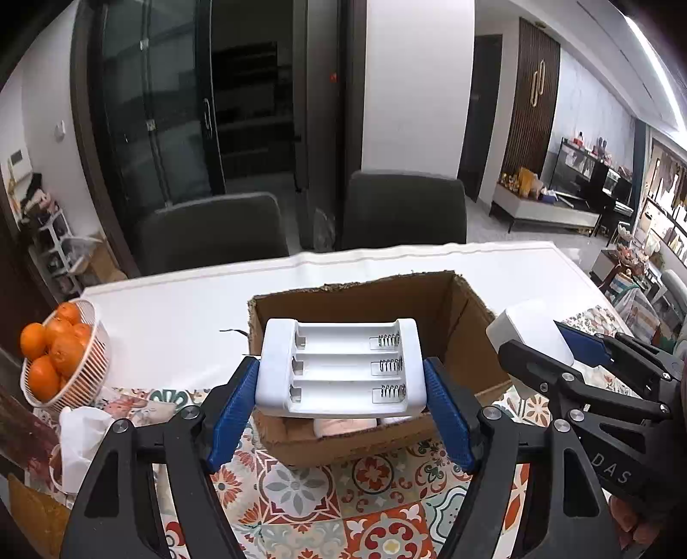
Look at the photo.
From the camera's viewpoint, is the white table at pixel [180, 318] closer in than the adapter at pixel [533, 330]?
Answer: No
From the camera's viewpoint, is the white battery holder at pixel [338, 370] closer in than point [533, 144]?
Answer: Yes
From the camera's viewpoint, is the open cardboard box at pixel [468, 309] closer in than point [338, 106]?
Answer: Yes
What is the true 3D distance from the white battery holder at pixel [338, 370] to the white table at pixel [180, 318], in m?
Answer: 0.423 m
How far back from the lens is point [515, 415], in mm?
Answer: 292 mm
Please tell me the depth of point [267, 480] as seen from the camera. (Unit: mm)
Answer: 242 mm
